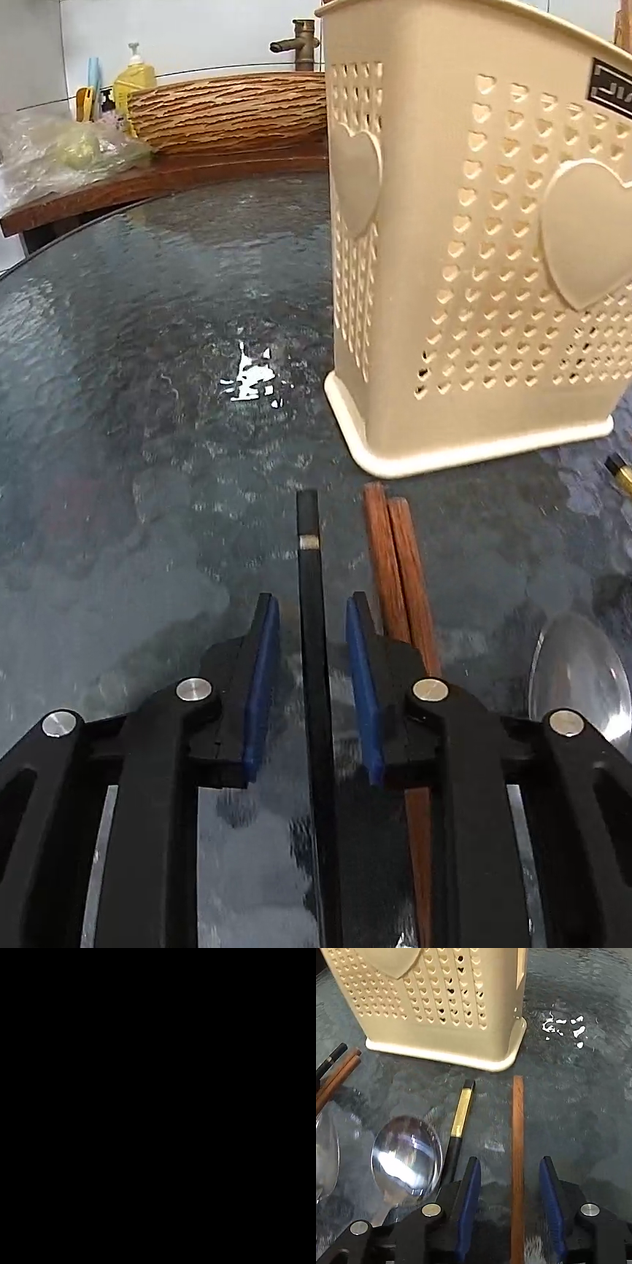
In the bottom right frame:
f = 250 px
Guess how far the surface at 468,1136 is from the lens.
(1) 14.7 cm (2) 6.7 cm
1
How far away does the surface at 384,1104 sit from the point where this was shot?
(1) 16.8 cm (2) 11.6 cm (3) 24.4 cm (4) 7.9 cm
1
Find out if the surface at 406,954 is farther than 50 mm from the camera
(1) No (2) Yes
2
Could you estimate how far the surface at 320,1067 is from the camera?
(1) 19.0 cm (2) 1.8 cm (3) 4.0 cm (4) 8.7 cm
1
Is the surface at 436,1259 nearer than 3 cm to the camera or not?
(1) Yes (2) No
2
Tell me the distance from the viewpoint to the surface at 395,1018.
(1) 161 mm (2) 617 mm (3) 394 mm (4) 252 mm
1
